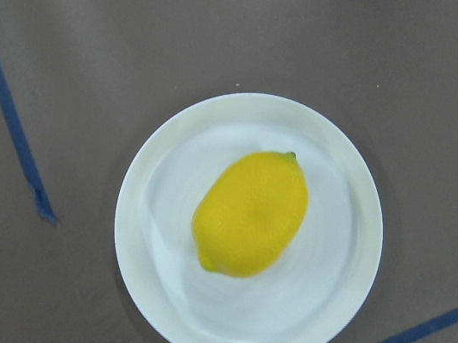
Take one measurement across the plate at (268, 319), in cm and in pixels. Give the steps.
Real size ≈ 19.3 cm
Opposite edges: (115, 230), (381, 230)
Size in the image = 381 - 115 = 266 px
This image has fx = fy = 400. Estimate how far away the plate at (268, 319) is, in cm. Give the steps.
Distance = focal length · real size / size in the image = 400 · 19.3 / 266 = 29.0 cm
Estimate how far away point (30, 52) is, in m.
0.30
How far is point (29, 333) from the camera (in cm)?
28.5
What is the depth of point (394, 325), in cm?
30.0
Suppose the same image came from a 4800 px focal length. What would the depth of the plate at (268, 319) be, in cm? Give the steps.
Distance = focal length · real size / size in the image = 4800 · 19.3 / 266 = 348.3 cm
